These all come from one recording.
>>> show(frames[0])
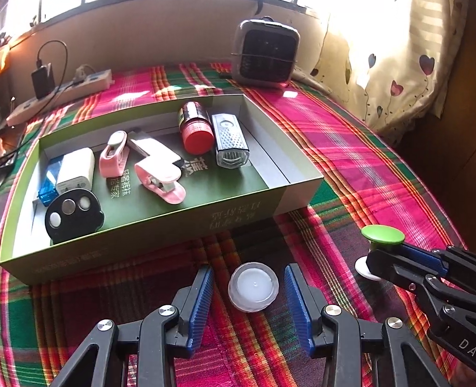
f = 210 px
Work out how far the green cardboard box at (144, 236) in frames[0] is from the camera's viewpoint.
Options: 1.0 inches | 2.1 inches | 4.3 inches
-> 4.3 inches
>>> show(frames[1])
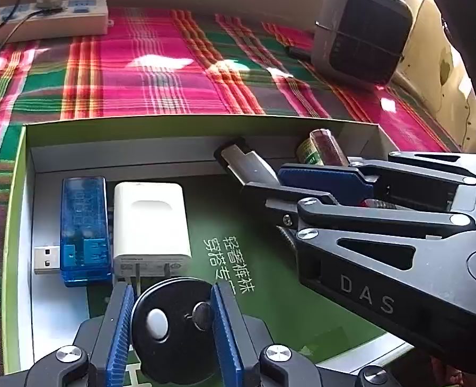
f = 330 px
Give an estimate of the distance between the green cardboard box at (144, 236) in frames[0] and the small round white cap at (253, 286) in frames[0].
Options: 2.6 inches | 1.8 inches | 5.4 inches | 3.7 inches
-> 2.6 inches
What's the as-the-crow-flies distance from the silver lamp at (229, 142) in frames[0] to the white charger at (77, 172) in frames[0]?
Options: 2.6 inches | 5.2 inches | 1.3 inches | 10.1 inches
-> 5.2 inches
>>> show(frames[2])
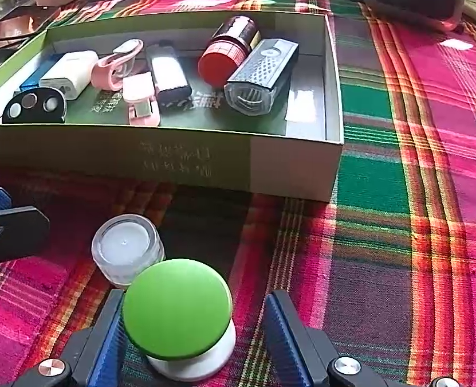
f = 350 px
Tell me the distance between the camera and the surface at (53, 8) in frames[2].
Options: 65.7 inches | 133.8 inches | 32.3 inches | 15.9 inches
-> 15.9 inches
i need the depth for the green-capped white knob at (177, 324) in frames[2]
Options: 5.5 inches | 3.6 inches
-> 3.6 inches
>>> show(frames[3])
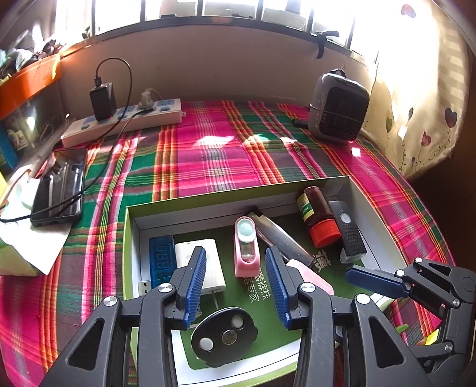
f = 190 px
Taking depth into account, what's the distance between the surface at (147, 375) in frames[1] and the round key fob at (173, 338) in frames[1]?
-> 0.6 inches.
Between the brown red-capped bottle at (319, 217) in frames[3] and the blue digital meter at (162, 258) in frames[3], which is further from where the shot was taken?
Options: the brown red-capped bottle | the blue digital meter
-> the brown red-capped bottle
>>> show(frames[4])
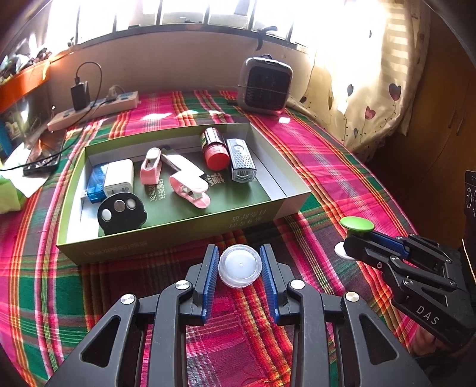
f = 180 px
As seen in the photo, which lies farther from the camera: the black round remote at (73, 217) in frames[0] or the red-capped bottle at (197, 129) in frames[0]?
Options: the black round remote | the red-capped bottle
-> the red-capped bottle
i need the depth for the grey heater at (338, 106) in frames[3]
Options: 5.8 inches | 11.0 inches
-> 11.0 inches
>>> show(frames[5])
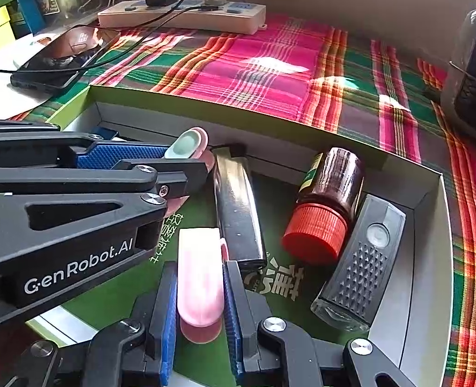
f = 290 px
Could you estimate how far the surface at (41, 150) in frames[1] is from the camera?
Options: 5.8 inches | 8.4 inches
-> 5.8 inches
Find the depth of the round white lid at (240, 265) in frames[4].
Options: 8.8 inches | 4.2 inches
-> 4.2 inches
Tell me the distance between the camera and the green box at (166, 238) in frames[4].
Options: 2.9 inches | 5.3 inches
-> 5.3 inches
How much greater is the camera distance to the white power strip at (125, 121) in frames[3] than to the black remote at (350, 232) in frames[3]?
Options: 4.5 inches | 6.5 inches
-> 4.5 inches
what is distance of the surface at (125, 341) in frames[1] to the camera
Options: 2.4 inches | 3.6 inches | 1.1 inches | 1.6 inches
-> 3.6 inches
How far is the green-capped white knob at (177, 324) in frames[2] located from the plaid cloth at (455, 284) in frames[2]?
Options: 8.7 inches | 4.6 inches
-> 4.6 inches
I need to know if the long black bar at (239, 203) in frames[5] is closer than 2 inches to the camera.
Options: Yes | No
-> No
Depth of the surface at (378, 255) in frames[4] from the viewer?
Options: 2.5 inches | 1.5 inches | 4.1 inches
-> 4.1 inches
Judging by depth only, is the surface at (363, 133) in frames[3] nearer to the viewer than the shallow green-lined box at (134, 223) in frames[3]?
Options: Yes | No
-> No
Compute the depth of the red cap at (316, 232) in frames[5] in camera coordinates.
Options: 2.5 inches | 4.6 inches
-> 4.6 inches
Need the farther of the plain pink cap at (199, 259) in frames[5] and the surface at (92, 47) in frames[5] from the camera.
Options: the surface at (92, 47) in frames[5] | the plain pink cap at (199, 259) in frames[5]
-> the surface at (92, 47) in frames[5]
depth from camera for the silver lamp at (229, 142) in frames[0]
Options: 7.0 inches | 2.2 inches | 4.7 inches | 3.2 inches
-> 7.0 inches
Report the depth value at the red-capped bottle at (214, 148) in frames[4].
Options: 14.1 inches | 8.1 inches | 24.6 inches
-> 8.1 inches
